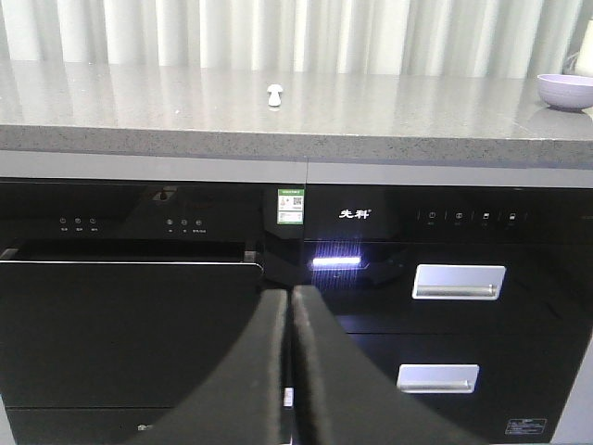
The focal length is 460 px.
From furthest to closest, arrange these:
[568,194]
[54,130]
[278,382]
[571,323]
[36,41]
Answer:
[36,41] → [571,323] → [568,194] → [54,130] → [278,382]

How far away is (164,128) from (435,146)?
42.4 cm

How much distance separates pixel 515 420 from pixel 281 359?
115.7 cm

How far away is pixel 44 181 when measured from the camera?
2.457ft

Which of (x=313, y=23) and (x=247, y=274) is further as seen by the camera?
(x=313, y=23)

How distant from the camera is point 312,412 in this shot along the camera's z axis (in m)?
0.08

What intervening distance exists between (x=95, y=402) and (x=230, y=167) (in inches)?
22.90

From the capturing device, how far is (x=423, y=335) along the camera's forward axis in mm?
915

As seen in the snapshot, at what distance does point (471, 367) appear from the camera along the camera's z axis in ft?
3.13

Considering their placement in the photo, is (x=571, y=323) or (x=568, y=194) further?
(x=571, y=323)

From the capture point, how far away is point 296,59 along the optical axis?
131.0 cm

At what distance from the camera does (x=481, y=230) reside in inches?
32.21

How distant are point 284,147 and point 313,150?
0.150ft

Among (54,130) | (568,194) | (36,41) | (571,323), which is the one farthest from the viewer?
(36,41)

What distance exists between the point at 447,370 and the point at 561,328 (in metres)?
0.23

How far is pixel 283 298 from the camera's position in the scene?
11.2cm

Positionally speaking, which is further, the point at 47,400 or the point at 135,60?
the point at 135,60

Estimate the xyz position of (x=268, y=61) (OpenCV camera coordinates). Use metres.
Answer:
(-0.047, -0.408, 1.323)

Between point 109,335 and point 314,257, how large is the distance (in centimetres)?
41.0

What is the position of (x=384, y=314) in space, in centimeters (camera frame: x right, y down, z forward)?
(19.0, 21.0, 89.1)

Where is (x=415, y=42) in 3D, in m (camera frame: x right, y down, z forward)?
(0.369, -0.460, 1.319)

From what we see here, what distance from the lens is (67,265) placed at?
791mm

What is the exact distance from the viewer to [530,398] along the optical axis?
99.8 cm
